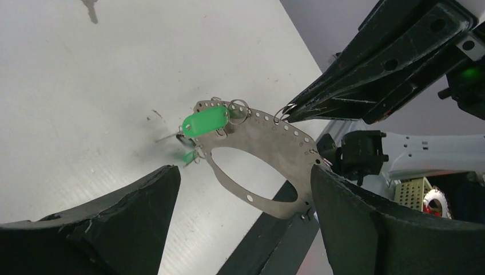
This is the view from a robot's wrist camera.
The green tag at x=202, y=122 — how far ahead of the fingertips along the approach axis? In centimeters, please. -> approximately 8.2 centimeters
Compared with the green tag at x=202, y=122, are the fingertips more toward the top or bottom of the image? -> bottom
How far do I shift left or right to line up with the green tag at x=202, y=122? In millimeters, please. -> 40 millimeters left
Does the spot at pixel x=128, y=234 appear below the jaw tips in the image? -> yes
